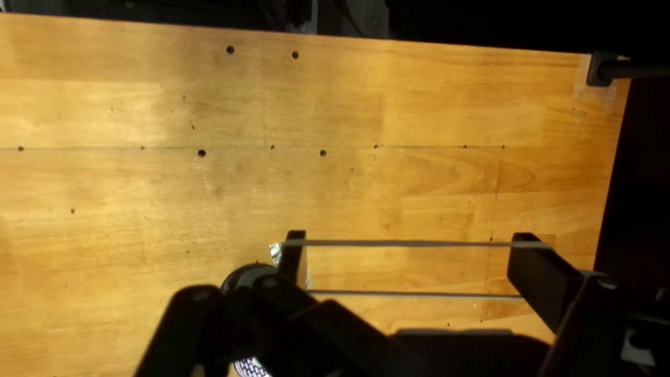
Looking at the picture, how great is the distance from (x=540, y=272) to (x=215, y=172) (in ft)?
1.424

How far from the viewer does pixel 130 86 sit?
0.451 metres

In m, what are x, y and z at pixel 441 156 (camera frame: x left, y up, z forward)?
(-0.157, 0.051, 0.575)

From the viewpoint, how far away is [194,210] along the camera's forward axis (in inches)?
19.96

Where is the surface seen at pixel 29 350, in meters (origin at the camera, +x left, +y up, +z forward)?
(0.398, -0.207, 0.498)

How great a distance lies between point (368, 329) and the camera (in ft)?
0.290

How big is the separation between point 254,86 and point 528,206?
47.5 centimetres

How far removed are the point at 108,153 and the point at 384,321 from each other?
1.522 ft

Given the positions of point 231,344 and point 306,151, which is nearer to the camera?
point 231,344

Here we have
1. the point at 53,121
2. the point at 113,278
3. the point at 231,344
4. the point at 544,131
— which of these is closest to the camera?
the point at 231,344

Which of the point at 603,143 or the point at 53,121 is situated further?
the point at 603,143

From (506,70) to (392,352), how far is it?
1.901ft

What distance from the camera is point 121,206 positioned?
1.585 ft

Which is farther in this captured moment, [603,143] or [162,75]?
[603,143]

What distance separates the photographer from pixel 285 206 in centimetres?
53.6

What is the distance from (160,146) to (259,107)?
0.430ft

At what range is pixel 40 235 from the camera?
0.469 meters

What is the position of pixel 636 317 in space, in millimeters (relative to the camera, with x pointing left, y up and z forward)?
(-85, -36, 109)

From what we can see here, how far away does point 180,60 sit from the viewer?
457 mm

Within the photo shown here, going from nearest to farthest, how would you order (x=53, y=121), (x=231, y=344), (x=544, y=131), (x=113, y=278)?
(x=231, y=344)
(x=53, y=121)
(x=113, y=278)
(x=544, y=131)

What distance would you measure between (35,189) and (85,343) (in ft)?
0.706

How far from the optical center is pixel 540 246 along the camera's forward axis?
141 mm

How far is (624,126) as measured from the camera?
2.091 feet
